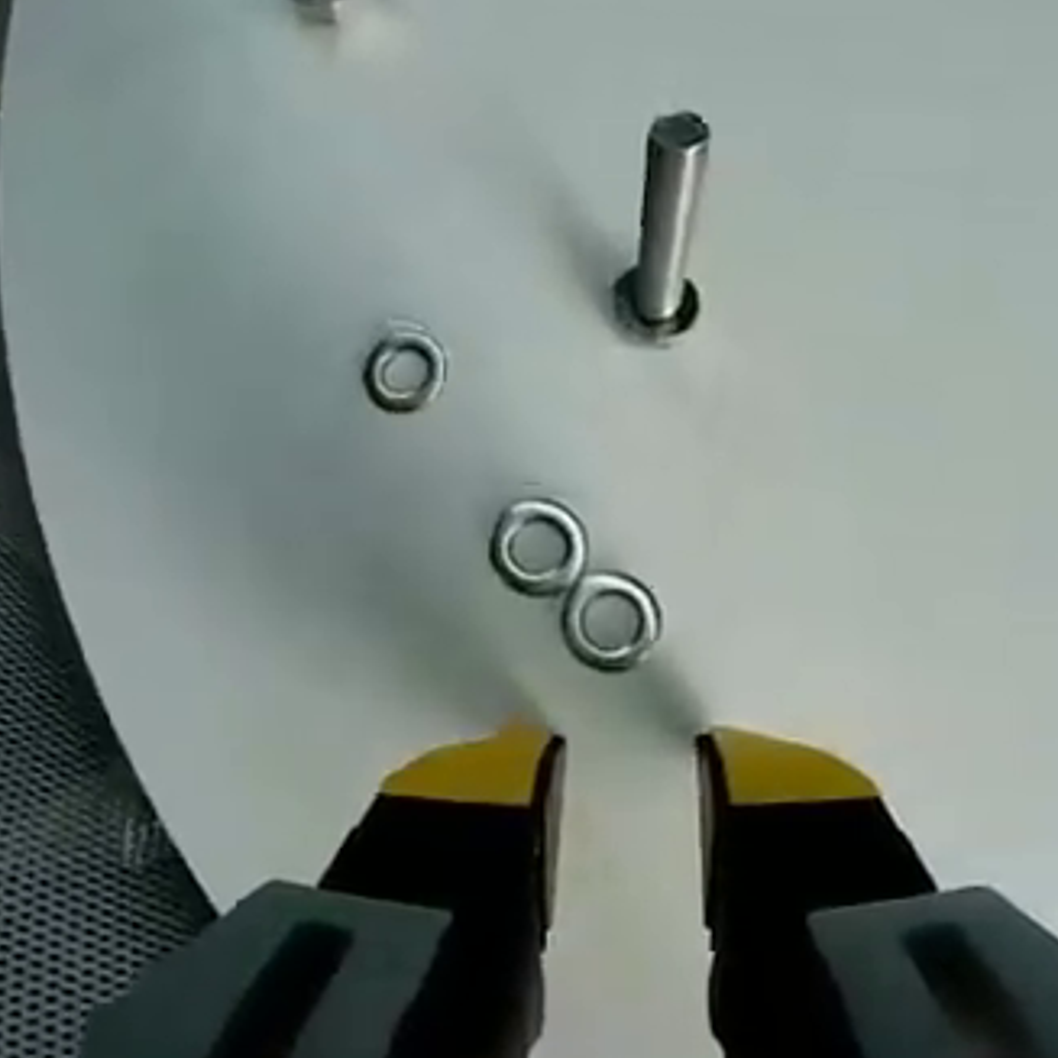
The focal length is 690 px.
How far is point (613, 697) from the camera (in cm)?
12.3
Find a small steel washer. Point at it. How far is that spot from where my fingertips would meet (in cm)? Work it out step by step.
Where the fingertips would meet: at (658, 714), depth: about 12.8 cm
Small steel washer: at (535, 512), depth: about 13.4 cm
Forward = object depth - fingertip depth = 13.4 - 12.8 = 0.6 cm
Right of the fingertips: about -2.4 cm
Down from the fingertips: about -4.0 cm
Straight-line distance = sqrt(forward^2 + right^2 + down^2) = sqrt(0.6^2 + (-2.4)^2 + (-4.0)^2) = 4.7 cm
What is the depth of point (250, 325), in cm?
14.9
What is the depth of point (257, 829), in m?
0.11
